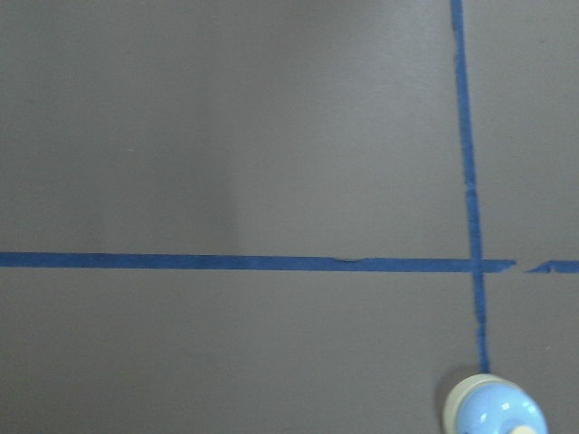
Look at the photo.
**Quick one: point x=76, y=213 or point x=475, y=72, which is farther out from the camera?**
In terms of distance to the camera, between point x=475, y=72 and point x=76, y=213 the larger belongs to point x=475, y=72.

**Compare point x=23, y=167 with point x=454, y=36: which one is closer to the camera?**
Of point x=23, y=167 and point x=454, y=36, the shallower in depth is point x=23, y=167.

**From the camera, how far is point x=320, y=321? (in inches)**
The distance between the lens and point x=320, y=321 is 12.8 inches.

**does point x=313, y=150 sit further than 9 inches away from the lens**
Yes.

